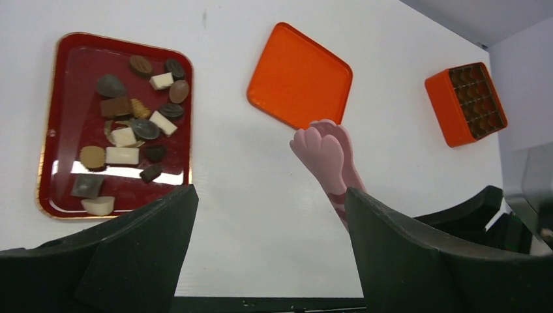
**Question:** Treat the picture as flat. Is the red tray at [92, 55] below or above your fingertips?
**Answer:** above

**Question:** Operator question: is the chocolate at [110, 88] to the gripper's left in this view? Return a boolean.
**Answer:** true

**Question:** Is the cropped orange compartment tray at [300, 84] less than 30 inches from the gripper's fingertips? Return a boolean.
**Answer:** true

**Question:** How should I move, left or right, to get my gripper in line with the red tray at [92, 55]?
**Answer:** left

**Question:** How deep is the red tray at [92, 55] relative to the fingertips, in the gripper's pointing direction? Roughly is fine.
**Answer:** about 10 inches

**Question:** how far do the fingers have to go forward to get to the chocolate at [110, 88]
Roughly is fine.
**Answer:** about 8 inches

